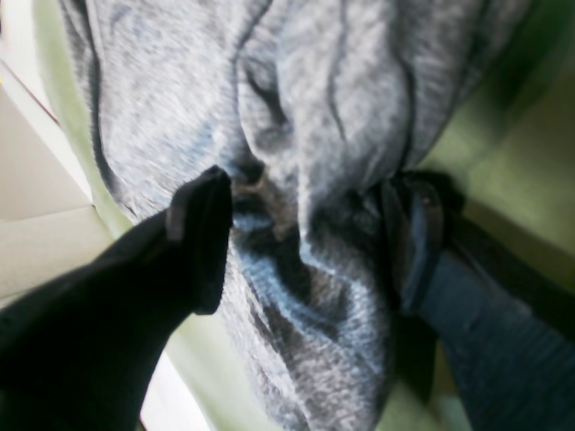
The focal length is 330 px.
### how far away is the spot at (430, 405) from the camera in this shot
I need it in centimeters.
11.0

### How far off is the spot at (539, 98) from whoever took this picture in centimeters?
6.5

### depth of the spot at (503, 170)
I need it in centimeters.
7.4

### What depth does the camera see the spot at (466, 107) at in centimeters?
7.4

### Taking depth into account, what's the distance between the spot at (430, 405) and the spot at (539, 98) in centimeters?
10.2

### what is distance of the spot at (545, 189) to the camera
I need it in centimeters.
6.9

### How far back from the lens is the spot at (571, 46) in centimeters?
5.9

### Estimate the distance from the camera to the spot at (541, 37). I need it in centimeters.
6.2

